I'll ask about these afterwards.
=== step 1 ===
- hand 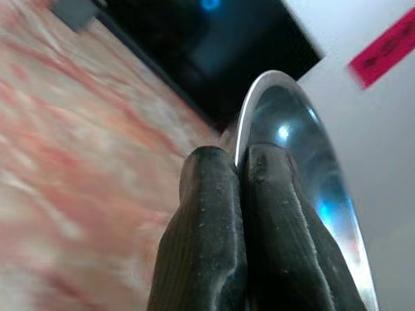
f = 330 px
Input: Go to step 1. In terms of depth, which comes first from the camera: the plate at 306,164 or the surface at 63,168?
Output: The plate at 306,164.
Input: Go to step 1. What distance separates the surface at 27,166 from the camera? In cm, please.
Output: 26.3 centimeters.
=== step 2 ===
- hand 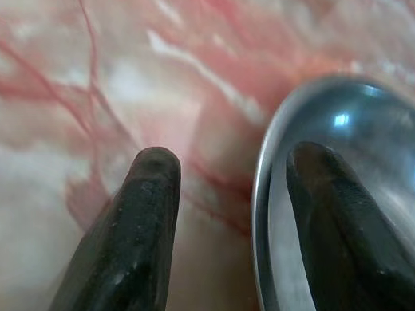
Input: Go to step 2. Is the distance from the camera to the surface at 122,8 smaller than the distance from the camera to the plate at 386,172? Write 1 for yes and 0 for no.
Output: 1
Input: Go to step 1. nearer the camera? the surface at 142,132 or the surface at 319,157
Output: The surface at 319,157.
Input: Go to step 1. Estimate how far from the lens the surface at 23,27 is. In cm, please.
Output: 44.5 centimeters.
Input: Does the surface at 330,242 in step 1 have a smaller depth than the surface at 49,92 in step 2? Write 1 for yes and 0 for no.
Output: 1
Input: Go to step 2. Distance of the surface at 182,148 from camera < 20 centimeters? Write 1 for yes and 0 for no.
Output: 1
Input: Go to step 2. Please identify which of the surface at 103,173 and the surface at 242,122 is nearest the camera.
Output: The surface at 103,173.
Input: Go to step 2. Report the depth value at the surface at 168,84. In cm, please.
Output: 14.9 centimeters.
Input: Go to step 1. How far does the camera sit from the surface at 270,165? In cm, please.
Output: 8.5 centimeters.
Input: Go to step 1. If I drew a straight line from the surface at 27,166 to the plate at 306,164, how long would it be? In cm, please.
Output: 21.6 centimeters.
